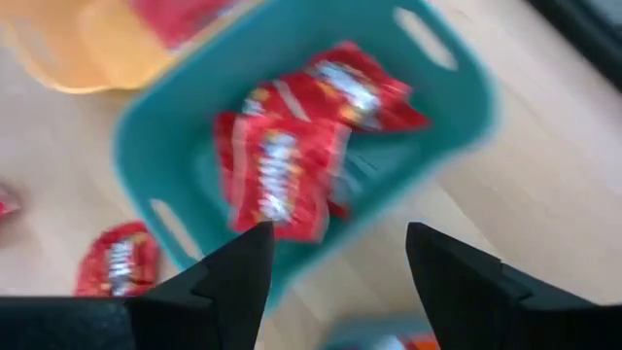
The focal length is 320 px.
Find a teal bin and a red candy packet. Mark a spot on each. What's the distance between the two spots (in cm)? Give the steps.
Teal bin: pixel (165, 154), depth ≈ 21.6 cm
Red candy packet: pixel (120, 265), depth ≈ 23.7 cm
Offset in the image plane ≈ 9.5 cm
Depth offset = 23.7 - 21.6 = 2.1 cm
Straight-line distance = sqrt(offset in the image plane^2 + depth offset^2) = sqrt(9.5^2 + 2.1^2) = 9.7 cm
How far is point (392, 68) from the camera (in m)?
0.231
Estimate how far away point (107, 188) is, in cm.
26.1
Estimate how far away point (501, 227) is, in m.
0.240
